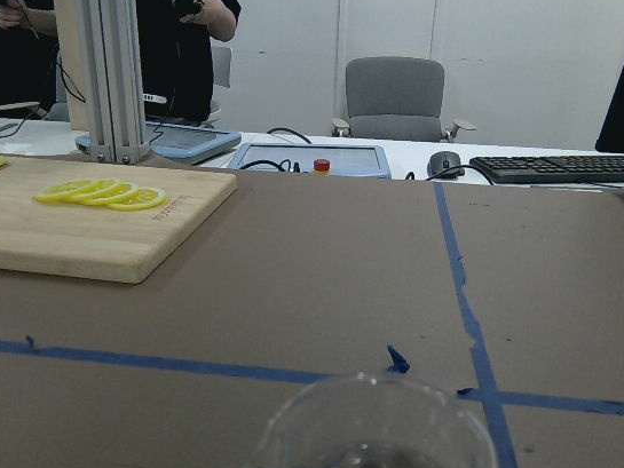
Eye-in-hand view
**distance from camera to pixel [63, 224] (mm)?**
I'd say 451 millimetres.

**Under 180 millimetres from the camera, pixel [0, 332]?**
No

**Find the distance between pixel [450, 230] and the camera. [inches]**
Depth: 20 inches.

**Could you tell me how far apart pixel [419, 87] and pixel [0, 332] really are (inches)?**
Around 85 inches.

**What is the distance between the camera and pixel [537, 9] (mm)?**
Maybe 2243 millimetres.

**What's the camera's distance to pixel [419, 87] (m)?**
2.28 metres from the camera.

